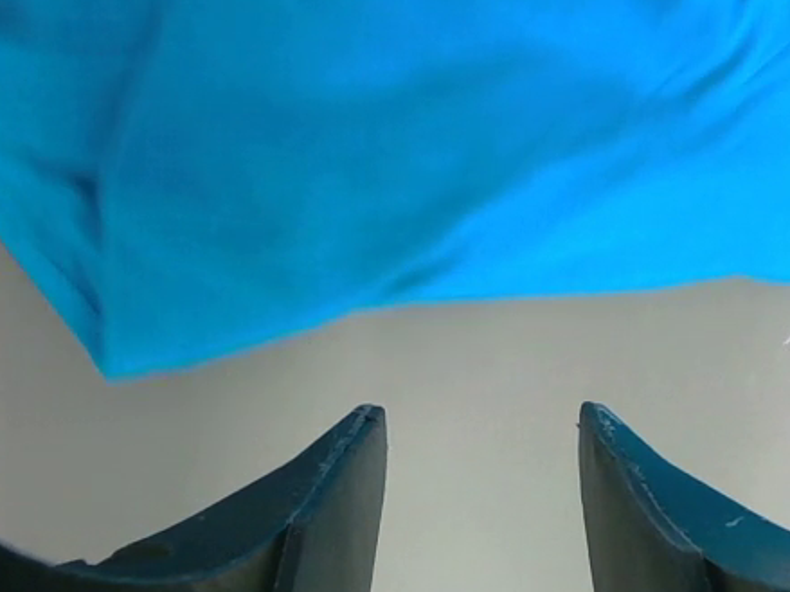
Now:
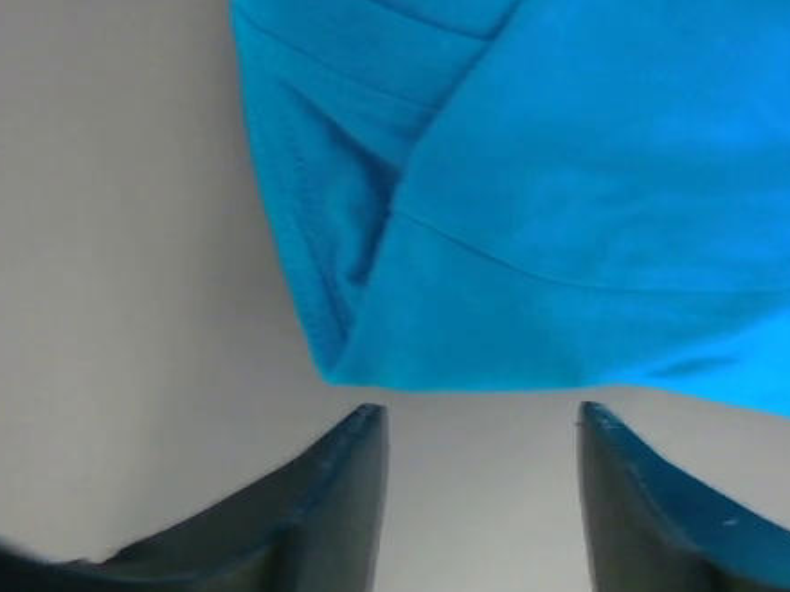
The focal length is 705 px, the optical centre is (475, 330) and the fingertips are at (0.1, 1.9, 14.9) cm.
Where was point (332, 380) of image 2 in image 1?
[111, 377]
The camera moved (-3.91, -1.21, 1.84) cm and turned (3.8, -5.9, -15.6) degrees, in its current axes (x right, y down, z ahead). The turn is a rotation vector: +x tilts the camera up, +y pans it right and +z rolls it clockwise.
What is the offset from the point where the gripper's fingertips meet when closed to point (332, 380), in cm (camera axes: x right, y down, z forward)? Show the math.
In image 1: (111, 377)
Lens distortion: small
With the camera's turn undone = (111, 377) rotated by (-3.8, 5.9, 15.6) degrees = (192, 334)
Disparity in x = 192 - 332 = -140 px
Pixels from centre = 192 - 475 = -283 px
Depth = (focal length * move right - pixels from centre * move ahead) / disparity = (705 * (-3.91) - (-283) * 1.84) / (-140) = (-2756.55 - (-520.72)) / (-140) = -2235.83 / (-140) = 16.0 cm
Right of the camera = (x - centre x) * depth / focal length = (332 - 475) * 16.0 / 705 = -3.2 cm
Down from the camera = (y - centre y) * depth / focal length = (380 - 330) * 16.0 / 705 = 1.1 cm
Offset = (right, down, depth) - fingertips = (-3.2, 1.1, 16.0) - (0.1, 1.9, 14.9) = (-3.3, -0.8, 1.1) cm
Between the fingers? maybe
